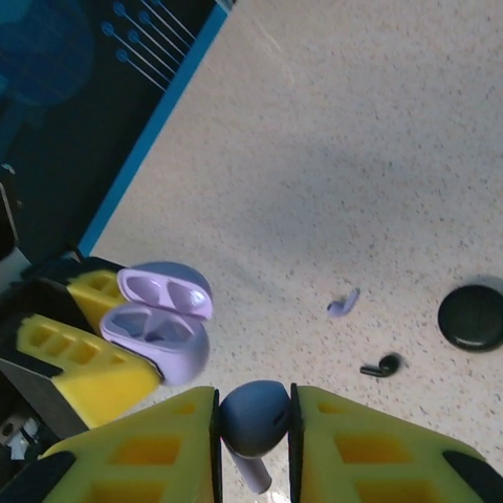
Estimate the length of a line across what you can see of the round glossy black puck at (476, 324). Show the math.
Actual span: about 4.6 cm
Endpoints: (476, 285), (476, 350)
Span in the image = 350 - 285 = 65 px
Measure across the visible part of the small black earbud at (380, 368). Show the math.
Actual span: about 2.8 cm
Endpoints: (368, 374), (401, 359)
Span in the image = sqrt((401 - 368)^2 + (374 - 359)^2) = 36 px
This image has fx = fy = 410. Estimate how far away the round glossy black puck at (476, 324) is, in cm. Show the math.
Depth = focal length * actual span / span in the image = 410 * 4.6 / 65 = 29.0 cm
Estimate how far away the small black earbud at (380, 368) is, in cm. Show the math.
Depth = focal length * actual span / span in the image = 410 * 2.8 / 36 = 31.9 cm
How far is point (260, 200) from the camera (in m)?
0.486
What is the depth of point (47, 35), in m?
0.611
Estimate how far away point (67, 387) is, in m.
0.161
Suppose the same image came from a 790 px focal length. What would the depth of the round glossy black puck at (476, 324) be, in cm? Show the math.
Depth = focal length * actual span / span in the image = 790 * 4.6 / 65 = 55.9 cm
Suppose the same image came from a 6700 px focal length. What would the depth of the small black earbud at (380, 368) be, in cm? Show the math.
Depth = focal length * actual span / span in the image = 6700 * 2.8 / 36 = 521.1 cm
